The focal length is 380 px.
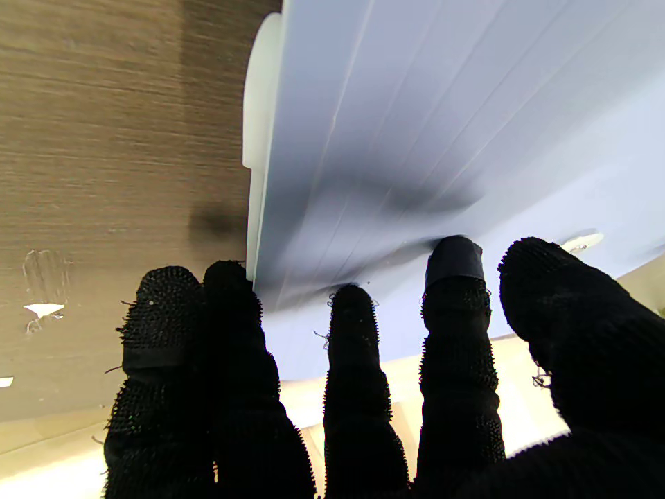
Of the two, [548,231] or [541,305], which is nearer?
[541,305]

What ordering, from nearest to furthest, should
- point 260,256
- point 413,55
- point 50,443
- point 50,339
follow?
point 413,55 < point 260,256 < point 50,339 < point 50,443

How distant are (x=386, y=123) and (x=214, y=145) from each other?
0.152ft

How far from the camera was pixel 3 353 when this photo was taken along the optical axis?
0.667ft

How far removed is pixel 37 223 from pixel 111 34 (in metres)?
0.071

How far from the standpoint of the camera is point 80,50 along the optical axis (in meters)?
0.072

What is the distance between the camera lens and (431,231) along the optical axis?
125 millimetres

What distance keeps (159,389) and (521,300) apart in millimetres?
81

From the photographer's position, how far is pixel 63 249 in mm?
130

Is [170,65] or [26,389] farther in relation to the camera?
[26,389]

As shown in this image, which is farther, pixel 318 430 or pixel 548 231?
pixel 318 430

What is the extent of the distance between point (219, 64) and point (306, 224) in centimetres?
4.4

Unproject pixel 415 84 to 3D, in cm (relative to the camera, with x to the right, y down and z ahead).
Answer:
(1.6, -3.2, 7.3)

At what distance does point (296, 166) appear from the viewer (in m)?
0.088

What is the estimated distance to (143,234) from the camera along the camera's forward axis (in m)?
0.131

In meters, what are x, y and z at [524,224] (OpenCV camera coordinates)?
(0.072, -0.009, 0.137)

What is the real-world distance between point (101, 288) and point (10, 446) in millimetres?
364

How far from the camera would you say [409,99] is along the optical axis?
2.98 inches

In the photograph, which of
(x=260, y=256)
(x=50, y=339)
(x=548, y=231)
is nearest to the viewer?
(x=260, y=256)

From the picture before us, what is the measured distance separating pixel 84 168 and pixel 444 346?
4.27 inches

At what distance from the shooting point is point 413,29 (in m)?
0.066

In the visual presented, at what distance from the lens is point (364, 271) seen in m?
0.138

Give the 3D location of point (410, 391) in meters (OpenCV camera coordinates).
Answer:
(0.107, 0.194, 0.511)
